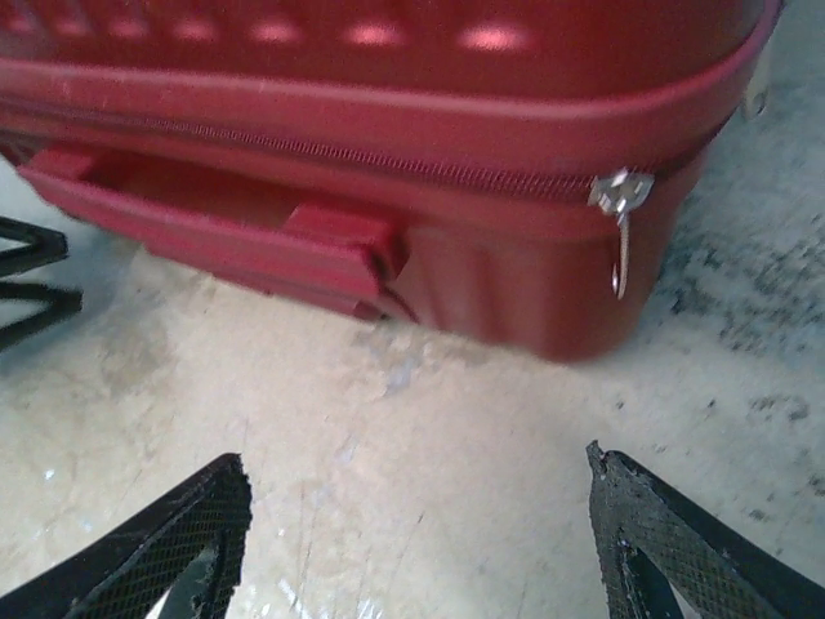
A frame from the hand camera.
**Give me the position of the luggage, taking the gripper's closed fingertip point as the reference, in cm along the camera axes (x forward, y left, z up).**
(3.5, 0.8, 8.2)

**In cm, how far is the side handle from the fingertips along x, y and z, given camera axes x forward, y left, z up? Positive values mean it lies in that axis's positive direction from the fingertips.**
(10.9, 8.0, 6.0)

